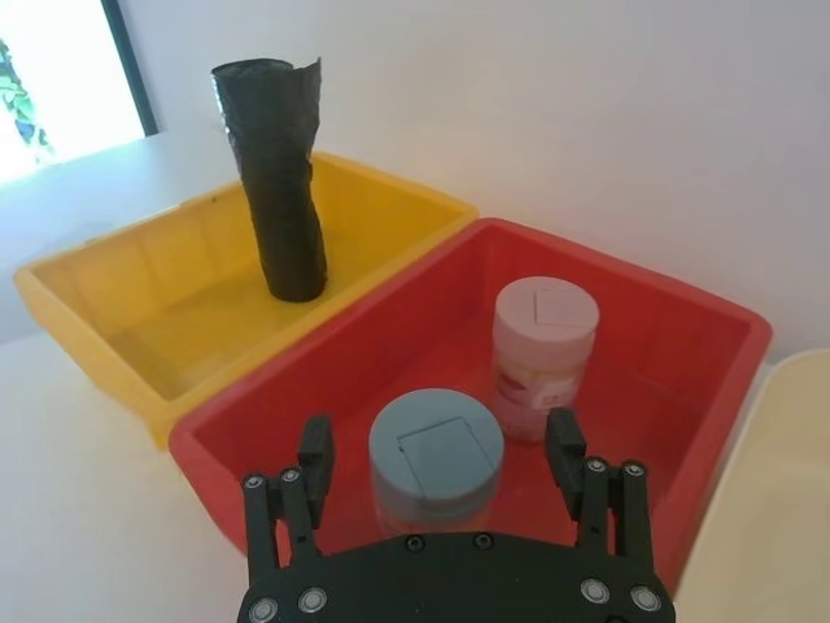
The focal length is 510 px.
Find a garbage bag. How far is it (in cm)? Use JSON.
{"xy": [269, 100], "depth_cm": 28.8}
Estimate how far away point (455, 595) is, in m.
0.098
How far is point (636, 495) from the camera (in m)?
0.137
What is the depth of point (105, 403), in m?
0.311
